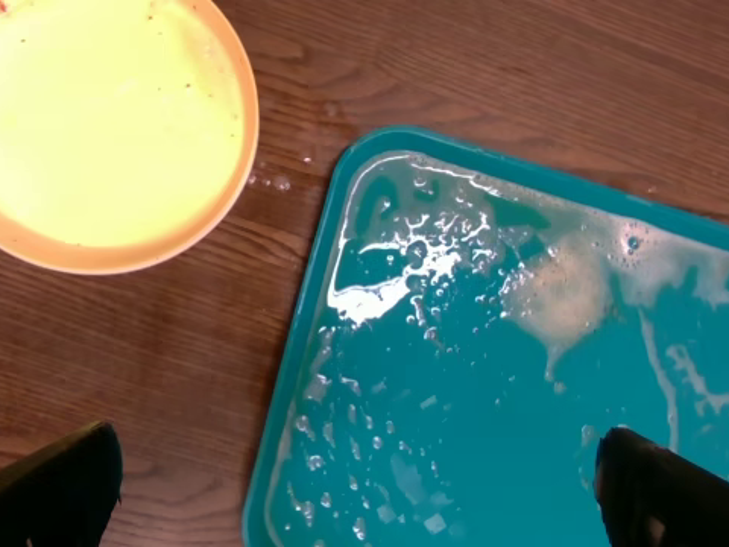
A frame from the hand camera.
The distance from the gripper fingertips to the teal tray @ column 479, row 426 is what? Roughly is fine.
261mm
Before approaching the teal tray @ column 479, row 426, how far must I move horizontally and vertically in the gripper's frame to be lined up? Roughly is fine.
right 81mm and down 166mm
